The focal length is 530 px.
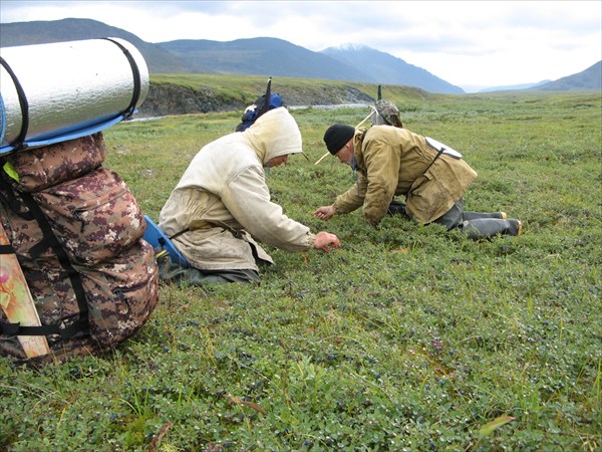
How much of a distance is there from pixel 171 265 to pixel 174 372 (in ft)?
8.00

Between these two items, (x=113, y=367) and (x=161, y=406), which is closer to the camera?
(x=161, y=406)

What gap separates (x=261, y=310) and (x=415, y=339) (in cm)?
145

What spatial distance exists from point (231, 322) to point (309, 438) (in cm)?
190

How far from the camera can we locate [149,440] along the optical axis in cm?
326

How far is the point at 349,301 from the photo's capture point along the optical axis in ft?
17.6

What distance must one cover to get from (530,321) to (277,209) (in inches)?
115

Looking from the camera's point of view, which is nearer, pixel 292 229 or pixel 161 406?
pixel 161 406

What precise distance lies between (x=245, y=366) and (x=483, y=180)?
30.1 feet

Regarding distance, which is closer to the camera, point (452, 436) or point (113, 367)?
point (452, 436)

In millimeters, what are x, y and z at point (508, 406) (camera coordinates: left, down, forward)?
(-1224, 1064, 3158)

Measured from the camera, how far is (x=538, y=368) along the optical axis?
12.0 ft

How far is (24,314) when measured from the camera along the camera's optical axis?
13.0 ft

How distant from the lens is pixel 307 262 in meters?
6.85

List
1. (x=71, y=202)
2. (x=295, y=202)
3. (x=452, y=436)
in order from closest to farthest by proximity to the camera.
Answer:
(x=452, y=436)
(x=71, y=202)
(x=295, y=202)

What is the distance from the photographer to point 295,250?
6527 millimetres

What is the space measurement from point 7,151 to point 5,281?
101cm

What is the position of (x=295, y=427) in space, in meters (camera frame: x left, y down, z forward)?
(0.03, 1.16, 3.07)

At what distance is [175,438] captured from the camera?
3.18m

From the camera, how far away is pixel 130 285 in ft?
13.6

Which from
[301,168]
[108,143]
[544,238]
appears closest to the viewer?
[544,238]

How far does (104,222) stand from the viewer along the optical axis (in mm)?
3932

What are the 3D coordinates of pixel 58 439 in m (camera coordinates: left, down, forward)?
(1.41, 1.24, 3.10)
